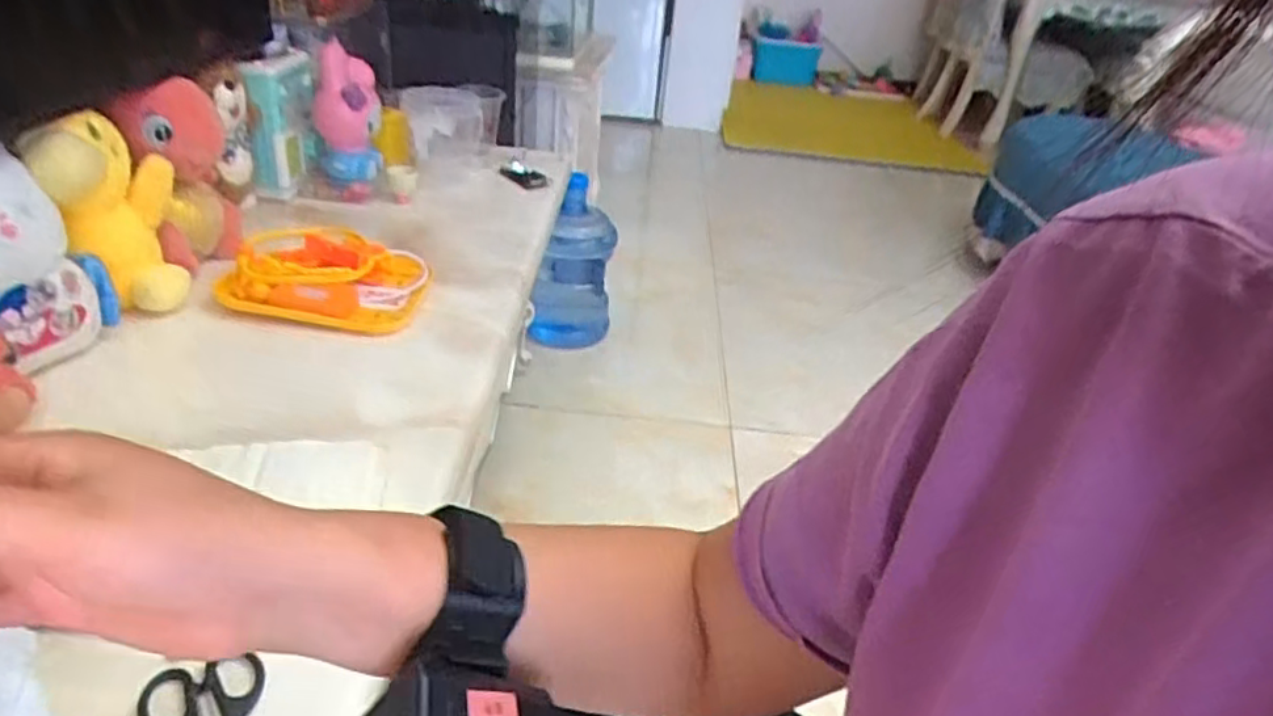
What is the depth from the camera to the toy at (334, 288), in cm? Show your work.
Edges: (235, 260), (424, 295)
Actual size across the view: about 21.6 cm
Size in pixels = sqrt((424 - 235)^2 + (295 - 260)^2) = 192 px
Focal length: about 800 px
Depth = focal length * actual size / size in pixels = 800 * 21.6 / 192 = 90.0 cm
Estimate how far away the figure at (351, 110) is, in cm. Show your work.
Edges: (341, 44), (344, 200)
Actual size across the view: about 21.3 cm
Size in pixels = sqrt((344 - 341)^2 + (200 - 44)^2) = 156 px
Depth = focal length * actual size / size in pixels = 800 * 21.3 / 156 = 109.2 cm
